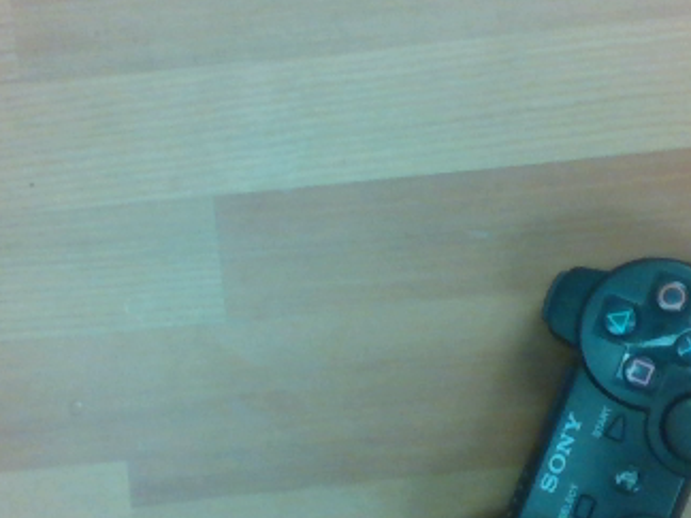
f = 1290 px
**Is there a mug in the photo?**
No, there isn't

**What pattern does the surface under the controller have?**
Wood grain in planks

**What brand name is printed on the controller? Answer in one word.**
Sony

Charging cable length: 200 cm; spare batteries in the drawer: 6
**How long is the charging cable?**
The charging cable is 200 cm long.

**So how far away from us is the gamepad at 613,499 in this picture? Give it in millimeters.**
358 mm

